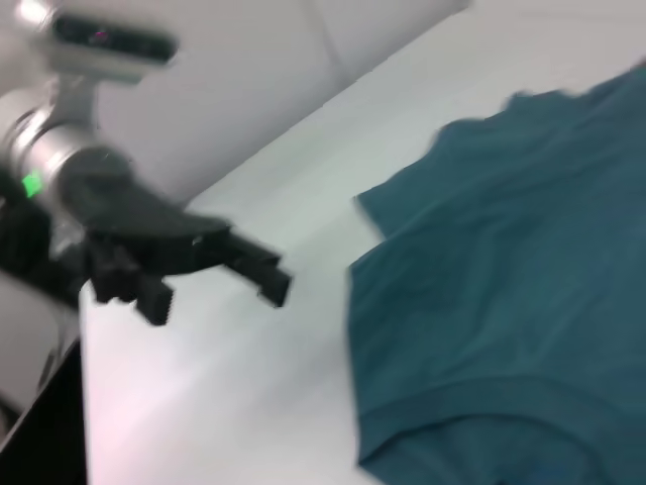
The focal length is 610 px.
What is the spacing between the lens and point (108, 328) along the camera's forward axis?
65.8 centimetres

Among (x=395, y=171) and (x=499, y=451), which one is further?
(x=395, y=171)

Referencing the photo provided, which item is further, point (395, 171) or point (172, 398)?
point (395, 171)

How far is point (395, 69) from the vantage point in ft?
2.529

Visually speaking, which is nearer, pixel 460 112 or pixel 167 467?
pixel 167 467

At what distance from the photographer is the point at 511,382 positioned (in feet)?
1.081

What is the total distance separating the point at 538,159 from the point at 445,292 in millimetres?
131

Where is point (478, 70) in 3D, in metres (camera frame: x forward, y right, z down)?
(0.636, 0.155, -0.182)

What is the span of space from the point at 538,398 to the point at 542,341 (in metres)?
0.037

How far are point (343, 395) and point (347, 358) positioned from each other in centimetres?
3.1

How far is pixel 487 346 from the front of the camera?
357mm

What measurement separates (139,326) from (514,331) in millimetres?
398

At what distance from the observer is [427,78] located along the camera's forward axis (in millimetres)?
693

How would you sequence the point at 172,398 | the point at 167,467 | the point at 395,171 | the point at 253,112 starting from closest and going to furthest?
1. the point at 167,467
2. the point at 172,398
3. the point at 395,171
4. the point at 253,112

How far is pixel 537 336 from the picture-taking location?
34.3cm

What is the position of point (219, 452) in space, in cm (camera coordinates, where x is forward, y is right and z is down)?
(41.6, -7.4, 14.0)

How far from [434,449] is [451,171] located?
0.256 meters

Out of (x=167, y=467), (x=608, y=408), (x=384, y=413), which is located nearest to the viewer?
(x=608, y=408)

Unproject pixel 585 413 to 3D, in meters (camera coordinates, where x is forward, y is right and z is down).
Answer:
(0.294, 0.122, 0.080)

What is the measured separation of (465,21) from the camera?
759mm

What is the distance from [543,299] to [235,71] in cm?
55.7

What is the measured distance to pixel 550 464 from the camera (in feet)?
0.937

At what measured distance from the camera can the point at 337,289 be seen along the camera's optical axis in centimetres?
48.2
